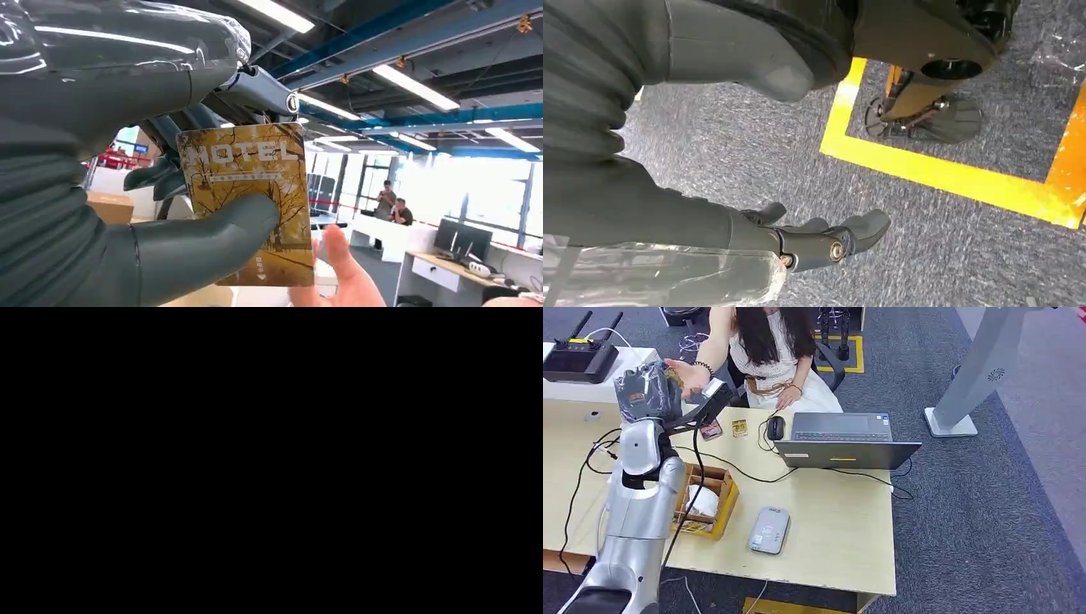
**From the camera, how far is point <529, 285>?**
The depth is 169 cm.

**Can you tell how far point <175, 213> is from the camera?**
About 124 cm.

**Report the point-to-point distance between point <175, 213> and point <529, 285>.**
~214 cm

